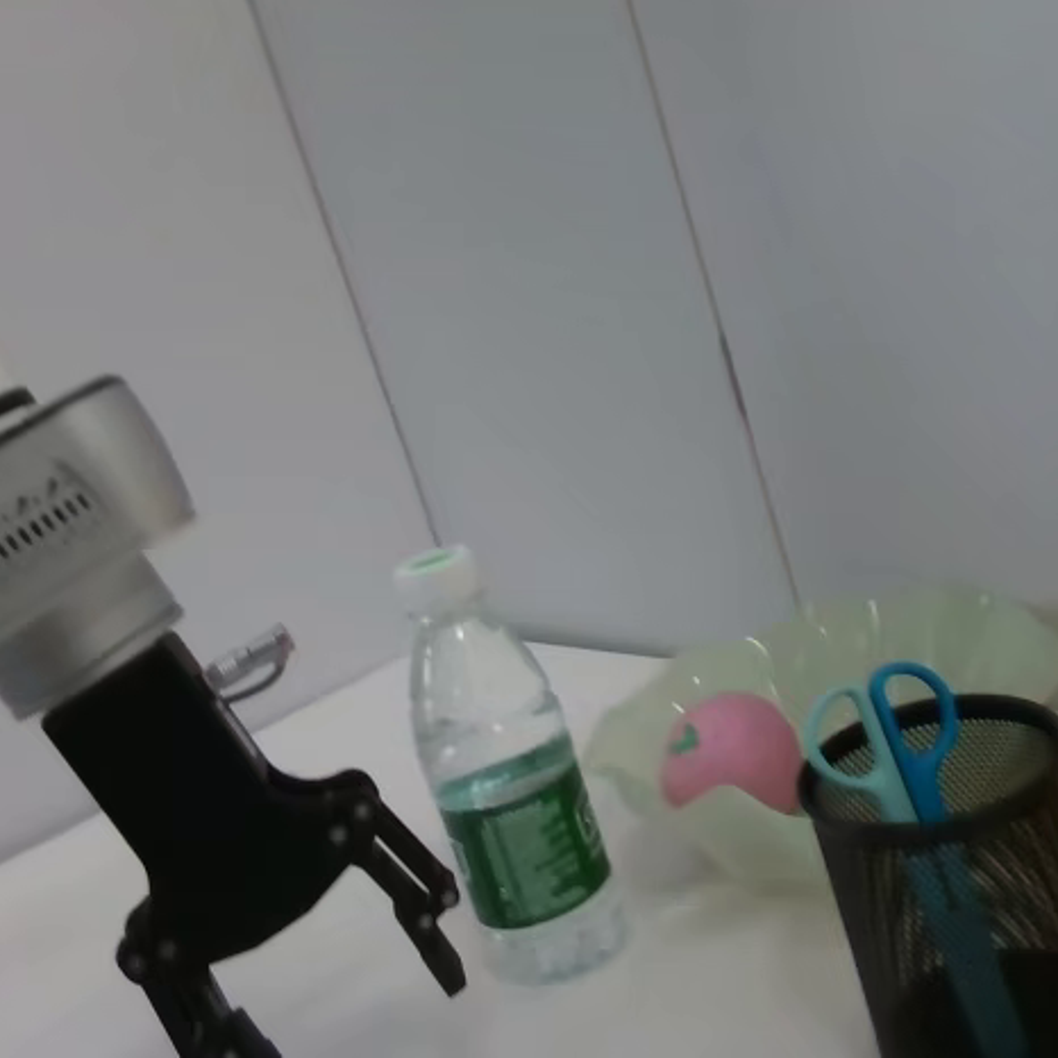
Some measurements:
The bottle at pixel x=502, y=775 is how far from the camera (inches)? Number only.
21.0

So how long's the bottle at pixel x=502, y=775 (inches)? Number only.
7.1

How much is the width of the bottle at pixel x=502, y=775 (inches)? Number only.
2.3

